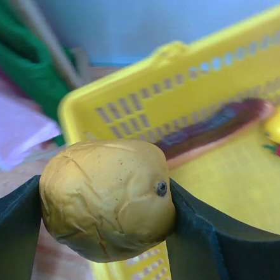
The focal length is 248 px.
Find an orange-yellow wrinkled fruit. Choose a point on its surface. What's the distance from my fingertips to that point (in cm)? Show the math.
Where the fingertips would meet: pixel (103, 183), depth ≈ 14.9 cm
Orange-yellow wrinkled fruit: pixel (105, 197), depth ≈ 10.3 cm
Forward = object depth - fingertip depth = 10.3 - 14.9 = -4.6 cm
Right of the fingertips ≈ 0.2 cm
Down from the fingertips ≈ 0.0 cm
Distance = sqrt(forward^2 + right^2 + down^2) = sqrt((-4.6)^2 + 0.2^2 + 0.0^2) = 4.6 cm
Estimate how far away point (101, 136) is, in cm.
36.0
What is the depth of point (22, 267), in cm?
10.9
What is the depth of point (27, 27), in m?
0.27
